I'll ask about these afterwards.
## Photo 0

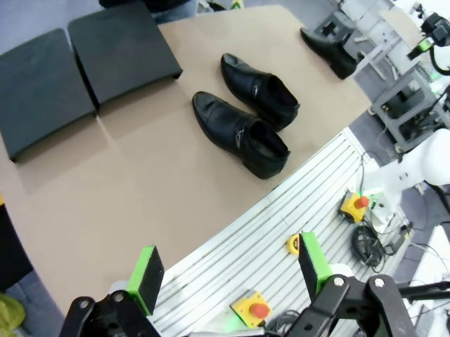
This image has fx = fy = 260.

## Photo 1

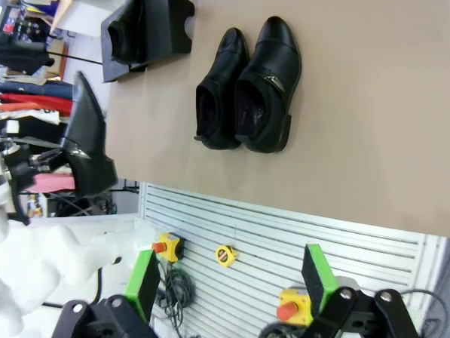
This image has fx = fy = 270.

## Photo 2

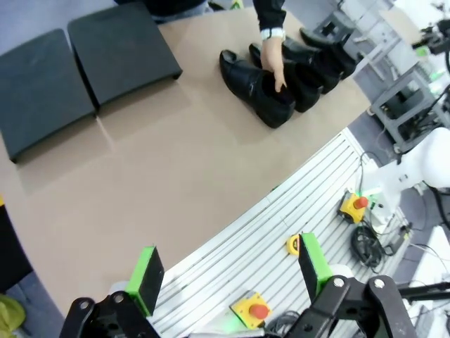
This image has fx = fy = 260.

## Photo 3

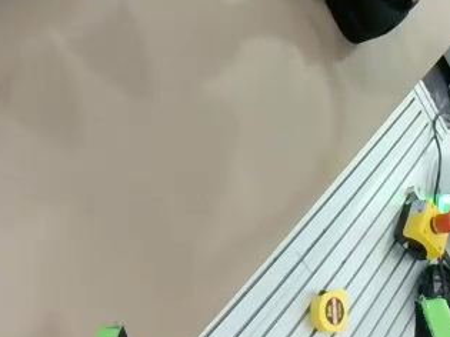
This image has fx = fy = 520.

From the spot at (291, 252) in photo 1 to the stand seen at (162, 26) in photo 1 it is 67 centimetres.
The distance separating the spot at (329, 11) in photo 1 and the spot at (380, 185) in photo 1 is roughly 33 centimetres.
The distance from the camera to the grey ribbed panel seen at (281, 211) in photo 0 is 75 centimetres.
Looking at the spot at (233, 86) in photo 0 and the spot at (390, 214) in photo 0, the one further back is the spot at (390, 214) in photo 0.
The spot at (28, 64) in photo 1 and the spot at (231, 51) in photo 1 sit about 166 centimetres from each other.
